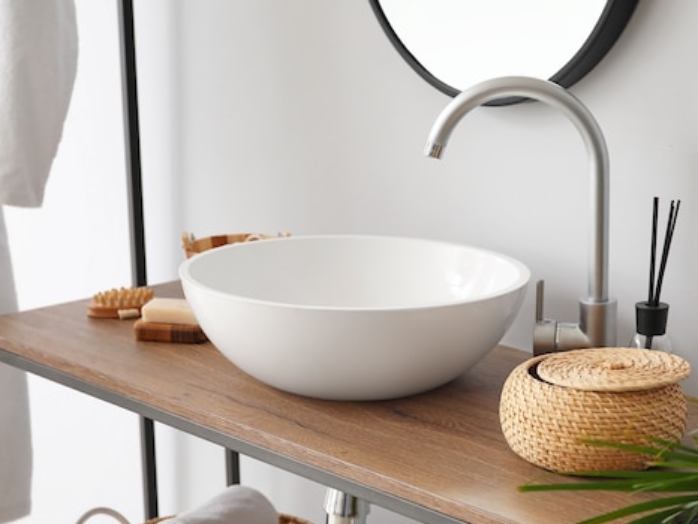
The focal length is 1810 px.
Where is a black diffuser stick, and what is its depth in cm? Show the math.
Location: (653, 249)
Opposite edges: (650, 304), (656, 198)
Apparent size = √((656 − 650)² + (304 − 198)²) = 106 px
Real size ≈ 12.7 cm
Distance = focal length × real size ÷ apparent size = 1810 × 12.7 ÷ 106 = 216.9 cm
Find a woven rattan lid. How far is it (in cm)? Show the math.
Location: (613, 369)
Opposite edges: (536, 369), (688, 369)
Apparent size = 688 − 536 = 152 px
Real size ≈ 16.5 cm
Distance = focal length × real size ÷ apparent size = 1810 × 16.5 ÷ 152 = 196.5 cm
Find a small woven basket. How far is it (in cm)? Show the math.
Location: (593, 407)
Opposite edges: (501, 419), (683, 395)
Apparent size = √((683 − 501)² + (419 − 395)²) = 184 px
Real size ≈ 19.6 cm
Distance = focal length × real size ÷ apparent size = 1810 × 19.6 ÷ 184 = 192.8 cm
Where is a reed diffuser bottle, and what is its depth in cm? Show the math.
Location: (653, 303)
Opposite edges: (649, 348), (670, 202)
Apparent size = √((670 − 649)² + (348 − 202)²) = 148 px
Real size ≈ 17.7 cm
Distance = focal length × real size ÷ apparent size = 1810 × 17.7 ÷ 148 = 216.5 cm
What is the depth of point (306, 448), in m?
2.035
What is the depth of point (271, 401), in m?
2.183
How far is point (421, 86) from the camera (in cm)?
256.3
